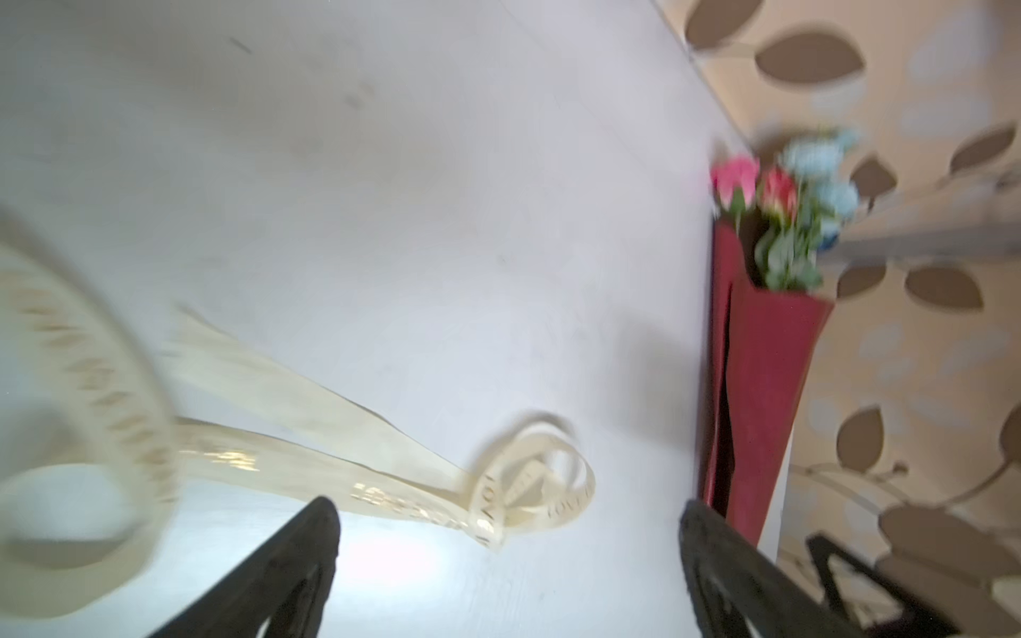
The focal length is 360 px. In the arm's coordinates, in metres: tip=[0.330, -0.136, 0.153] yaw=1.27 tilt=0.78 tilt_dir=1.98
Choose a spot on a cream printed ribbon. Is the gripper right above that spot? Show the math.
Cream printed ribbon: at (381, 475)
Where the gripper would land: (358, 413)
Gap right in the image ≈ 0.013 m
Gap up in the image ≈ -0.038 m
Image right, in the arm's axes = (cos(yaw), sin(yaw)) = (cos(1.27), sin(1.27)) = (0.296, 0.955)
Image up, in the arm's axes = (-sin(yaw), cos(yaw)) = (-0.955, 0.296)
Move = gap right · image right + gap up · image up = 0.013 · (0.296, 0.955) + (-0.038) · (-0.955, 0.296) = (0.040, 0.001) m
Target = tip + move = (0.330, -0.136) + (0.040, 0.001) = (0.370, -0.135) m
Distance to move = √(0.040² + 0.001²) = 0.040 m
Lined up (within 0.02 m)? 0.040 ≥ 0.02, so no
